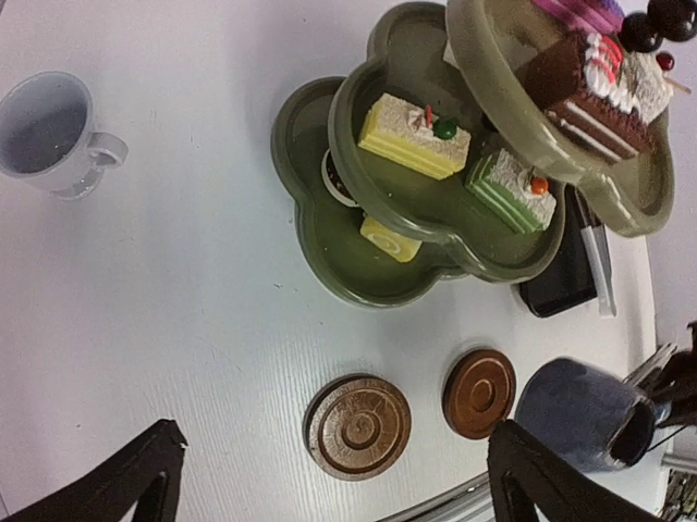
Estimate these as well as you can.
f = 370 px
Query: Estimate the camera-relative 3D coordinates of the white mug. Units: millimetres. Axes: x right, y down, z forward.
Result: (-235, -106, 226)
